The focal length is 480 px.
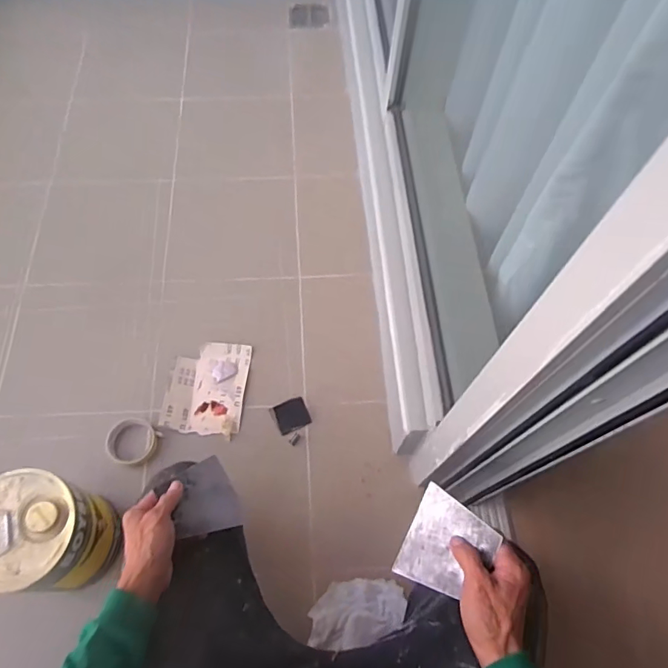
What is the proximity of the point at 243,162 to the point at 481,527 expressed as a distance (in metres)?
1.03

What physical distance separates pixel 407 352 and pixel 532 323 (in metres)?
0.42

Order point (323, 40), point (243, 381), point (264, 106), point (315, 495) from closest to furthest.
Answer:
1. point (315, 495)
2. point (243, 381)
3. point (264, 106)
4. point (323, 40)

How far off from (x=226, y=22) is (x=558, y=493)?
1.50 meters

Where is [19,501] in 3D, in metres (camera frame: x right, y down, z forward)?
(-0.437, 0.234, 0.633)

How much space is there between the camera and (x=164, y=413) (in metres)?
0.88

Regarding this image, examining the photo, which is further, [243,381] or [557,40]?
[243,381]

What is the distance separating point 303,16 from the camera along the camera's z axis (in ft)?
4.93

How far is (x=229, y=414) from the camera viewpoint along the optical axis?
2.929 ft

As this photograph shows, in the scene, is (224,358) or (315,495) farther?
(224,358)

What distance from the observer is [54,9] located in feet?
4.53

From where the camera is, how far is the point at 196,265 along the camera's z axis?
1089 mm

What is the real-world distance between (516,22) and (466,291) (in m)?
0.39

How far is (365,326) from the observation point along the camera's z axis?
1.12 meters

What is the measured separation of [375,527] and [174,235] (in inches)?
29.92

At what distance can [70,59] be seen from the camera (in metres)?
1.36

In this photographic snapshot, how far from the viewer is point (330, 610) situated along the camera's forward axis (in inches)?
29.59

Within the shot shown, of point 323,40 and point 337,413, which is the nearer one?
point 337,413

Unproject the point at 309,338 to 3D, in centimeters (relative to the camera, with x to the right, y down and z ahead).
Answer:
(-5.8, 1.3, 110.0)

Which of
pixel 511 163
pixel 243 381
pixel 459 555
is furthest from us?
pixel 243 381

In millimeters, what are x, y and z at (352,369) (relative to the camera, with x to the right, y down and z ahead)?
(41, 87, 1116)

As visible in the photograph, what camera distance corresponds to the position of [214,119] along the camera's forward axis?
1280 millimetres

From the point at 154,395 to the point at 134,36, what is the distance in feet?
3.65
